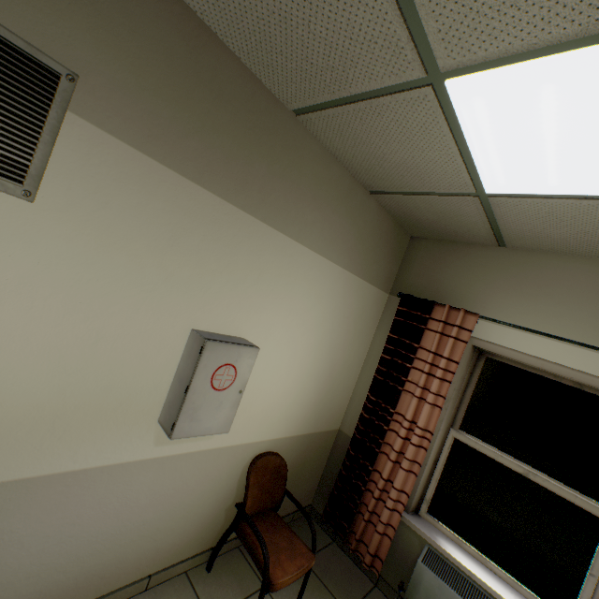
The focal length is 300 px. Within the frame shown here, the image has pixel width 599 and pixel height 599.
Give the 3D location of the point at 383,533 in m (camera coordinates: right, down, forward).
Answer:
(0.75, 2.09, 2.68)

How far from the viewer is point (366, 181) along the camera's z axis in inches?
94.4

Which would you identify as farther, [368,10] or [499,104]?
[499,104]

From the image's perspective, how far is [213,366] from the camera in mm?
1717

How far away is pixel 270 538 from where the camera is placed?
2246mm

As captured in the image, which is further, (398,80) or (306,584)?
(306,584)

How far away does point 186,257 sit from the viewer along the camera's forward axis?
1.65 metres

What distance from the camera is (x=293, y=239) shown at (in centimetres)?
215

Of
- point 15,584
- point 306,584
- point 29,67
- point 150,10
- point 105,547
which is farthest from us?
point 306,584

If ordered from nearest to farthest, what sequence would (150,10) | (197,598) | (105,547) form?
1. (150,10)
2. (105,547)
3. (197,598)

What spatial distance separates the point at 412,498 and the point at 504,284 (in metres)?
2.10

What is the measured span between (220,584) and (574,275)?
11.9 feet

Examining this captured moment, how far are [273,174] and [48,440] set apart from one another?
1.84 meters

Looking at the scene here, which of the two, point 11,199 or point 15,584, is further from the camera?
point 15,584

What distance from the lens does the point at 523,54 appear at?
105cm

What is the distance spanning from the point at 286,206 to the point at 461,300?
1.93m

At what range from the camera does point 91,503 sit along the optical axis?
5.38 ft

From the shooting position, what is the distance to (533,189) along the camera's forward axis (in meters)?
1.74

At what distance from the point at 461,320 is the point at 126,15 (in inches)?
115

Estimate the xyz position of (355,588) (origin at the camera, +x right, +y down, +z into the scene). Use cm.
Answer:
(49, 254, 264)

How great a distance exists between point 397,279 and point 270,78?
2.32 meters

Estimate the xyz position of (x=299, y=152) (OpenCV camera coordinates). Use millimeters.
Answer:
(-3, -976, 1982)

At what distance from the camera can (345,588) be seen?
260 cm
